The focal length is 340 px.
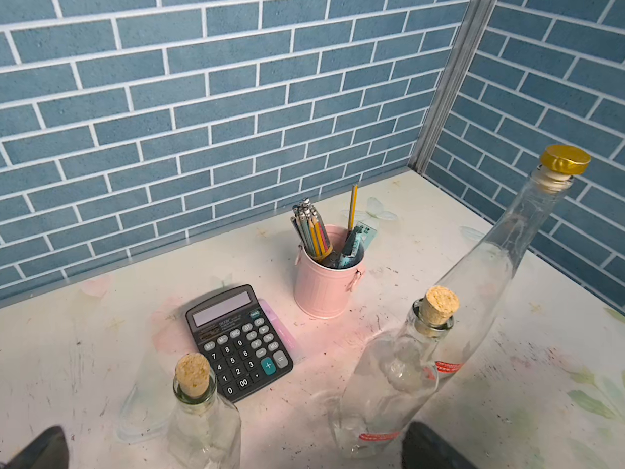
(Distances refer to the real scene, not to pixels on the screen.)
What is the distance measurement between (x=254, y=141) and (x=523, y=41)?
518 mm

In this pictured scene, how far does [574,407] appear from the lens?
22.39 inches

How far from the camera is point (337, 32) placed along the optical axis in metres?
0.60

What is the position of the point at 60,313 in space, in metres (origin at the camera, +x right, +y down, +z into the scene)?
(-0.416, 0.124, 0.482)

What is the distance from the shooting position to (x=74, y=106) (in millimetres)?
408

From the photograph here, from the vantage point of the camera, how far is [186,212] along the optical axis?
2.077ft

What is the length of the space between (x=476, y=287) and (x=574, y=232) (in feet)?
1.61

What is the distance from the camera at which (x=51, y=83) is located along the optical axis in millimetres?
379

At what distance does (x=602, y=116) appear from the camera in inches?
26.97

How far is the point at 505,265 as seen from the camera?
1.240 feet

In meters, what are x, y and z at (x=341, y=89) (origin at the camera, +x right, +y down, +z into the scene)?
(0.047, -0.263, 0.689)

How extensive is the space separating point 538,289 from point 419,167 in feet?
1.22

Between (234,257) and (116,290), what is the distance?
221mm

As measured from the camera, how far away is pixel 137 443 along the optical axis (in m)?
0.40

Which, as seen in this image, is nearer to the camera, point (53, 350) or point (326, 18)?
point (53, 350)

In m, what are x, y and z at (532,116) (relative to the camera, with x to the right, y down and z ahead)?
(0.398, -0.209, 0.757)

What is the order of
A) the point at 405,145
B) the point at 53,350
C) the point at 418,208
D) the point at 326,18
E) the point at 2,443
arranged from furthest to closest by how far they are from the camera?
1. the point at 405,145
2. the point at 418,208
3. the point at 326,18
4. the point at 53,350
5. the point at 2,443

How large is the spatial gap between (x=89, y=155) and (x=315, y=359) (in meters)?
0.46

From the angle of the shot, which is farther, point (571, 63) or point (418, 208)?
point (418, 208)

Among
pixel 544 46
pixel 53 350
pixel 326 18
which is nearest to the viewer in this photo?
pixel 53 350

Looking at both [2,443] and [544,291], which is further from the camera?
[544,291]

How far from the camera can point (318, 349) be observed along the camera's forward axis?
54.3 centimetres

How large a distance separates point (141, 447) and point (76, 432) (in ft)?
0.30
